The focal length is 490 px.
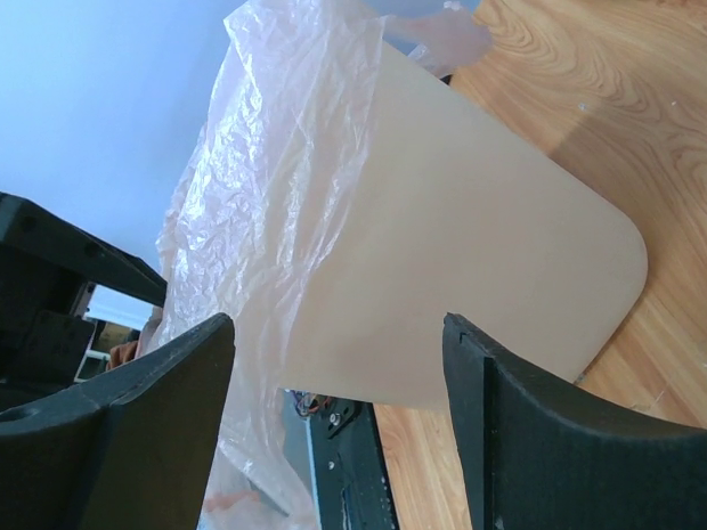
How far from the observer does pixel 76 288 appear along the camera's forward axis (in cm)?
26.1

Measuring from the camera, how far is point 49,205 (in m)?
0.760

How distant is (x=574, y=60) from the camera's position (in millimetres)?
448

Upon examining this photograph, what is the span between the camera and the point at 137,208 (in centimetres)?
79.0

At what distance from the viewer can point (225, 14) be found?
0.625m

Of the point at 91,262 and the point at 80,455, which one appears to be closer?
the point at 80,455

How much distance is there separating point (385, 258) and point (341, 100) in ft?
0.249

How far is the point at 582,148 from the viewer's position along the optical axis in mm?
409

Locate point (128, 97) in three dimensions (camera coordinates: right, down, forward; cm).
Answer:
(-31.2, -23.2, 67.5)

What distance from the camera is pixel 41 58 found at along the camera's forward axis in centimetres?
62.5

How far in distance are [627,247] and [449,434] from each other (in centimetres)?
22.1

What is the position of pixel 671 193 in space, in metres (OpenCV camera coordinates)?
(0.217, -0.049, 0.330)

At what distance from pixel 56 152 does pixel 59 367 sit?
0.568 meters

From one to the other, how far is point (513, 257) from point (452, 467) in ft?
0.761

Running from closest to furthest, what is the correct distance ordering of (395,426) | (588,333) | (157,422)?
(157,422) < (588,333) < (395,426)

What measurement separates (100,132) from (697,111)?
0.709 meters

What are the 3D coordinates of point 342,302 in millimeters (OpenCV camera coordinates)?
(-5, 18, 239)

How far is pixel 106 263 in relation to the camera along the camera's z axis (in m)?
0.255

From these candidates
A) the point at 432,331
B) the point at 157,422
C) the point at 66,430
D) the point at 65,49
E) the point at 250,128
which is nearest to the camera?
the point at 66,430

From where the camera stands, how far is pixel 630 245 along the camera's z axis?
31.1cm

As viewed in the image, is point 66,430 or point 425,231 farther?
point 425,231

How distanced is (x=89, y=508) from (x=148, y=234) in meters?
0.822
